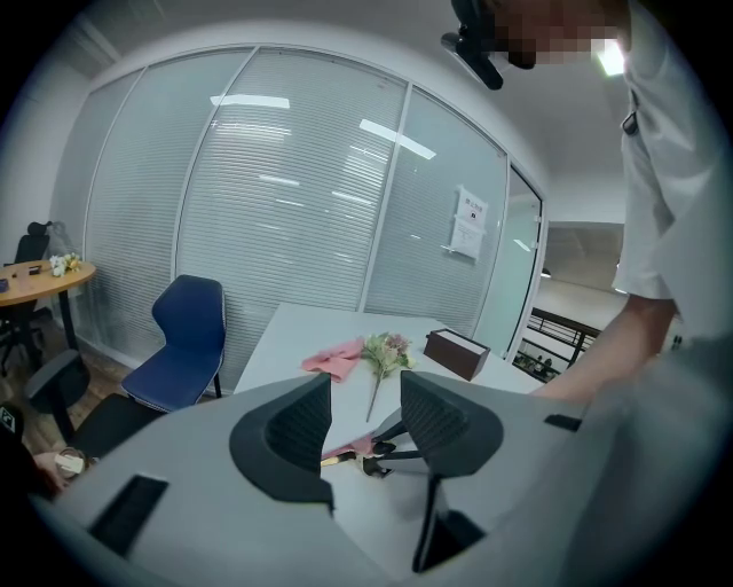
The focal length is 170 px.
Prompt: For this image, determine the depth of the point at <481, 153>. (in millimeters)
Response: 1037

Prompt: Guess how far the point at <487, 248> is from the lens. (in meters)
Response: 1.232

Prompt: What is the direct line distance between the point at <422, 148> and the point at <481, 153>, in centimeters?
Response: 63.6

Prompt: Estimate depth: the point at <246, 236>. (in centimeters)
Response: 75.4

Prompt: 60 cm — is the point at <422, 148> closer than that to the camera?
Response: nope

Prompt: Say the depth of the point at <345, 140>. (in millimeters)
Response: 777

